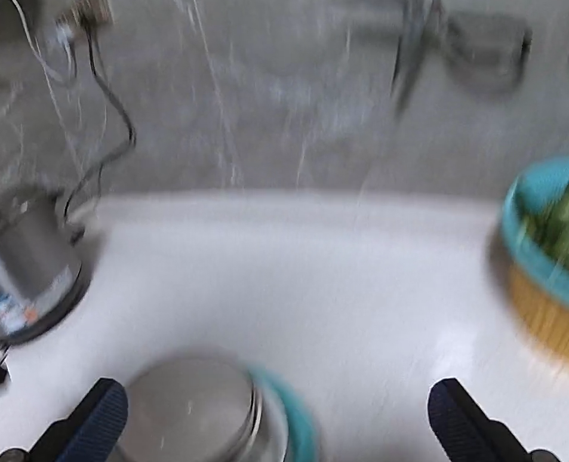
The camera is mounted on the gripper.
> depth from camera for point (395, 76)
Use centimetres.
46.6 cm
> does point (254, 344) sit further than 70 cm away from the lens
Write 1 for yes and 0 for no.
0
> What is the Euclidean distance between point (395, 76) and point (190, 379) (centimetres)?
45.1 cm
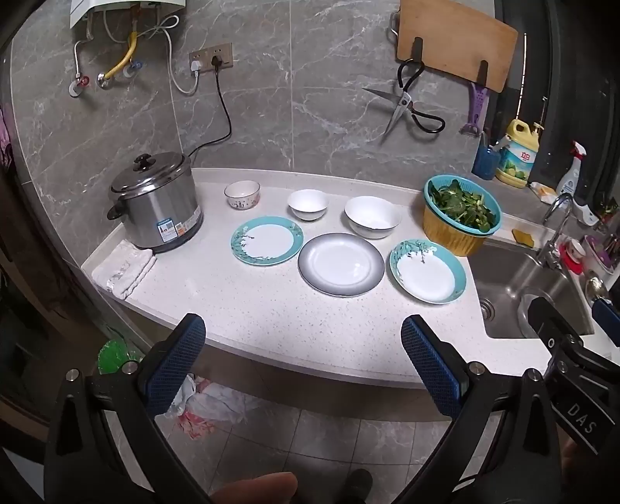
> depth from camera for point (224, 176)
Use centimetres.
89.5 cm
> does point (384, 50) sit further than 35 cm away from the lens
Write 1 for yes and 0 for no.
1
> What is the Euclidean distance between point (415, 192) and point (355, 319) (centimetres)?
53.0 cm
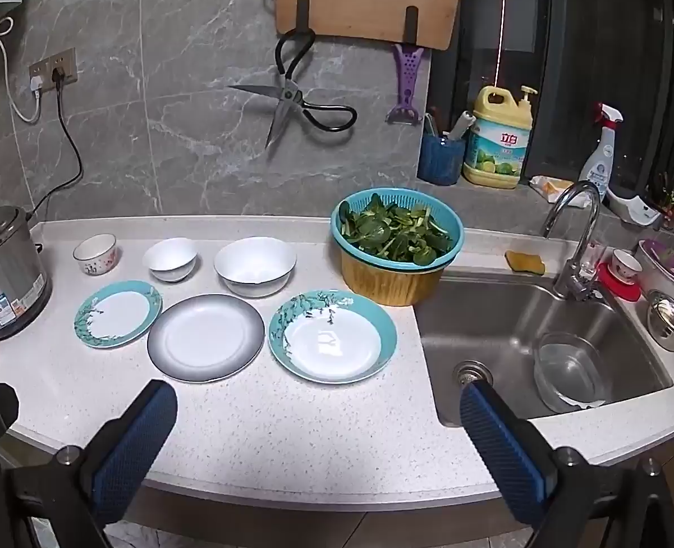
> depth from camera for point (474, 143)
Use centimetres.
74.9 cm
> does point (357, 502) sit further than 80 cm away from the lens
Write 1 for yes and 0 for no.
0
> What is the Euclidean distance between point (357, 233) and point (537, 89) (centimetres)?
65.0 cm
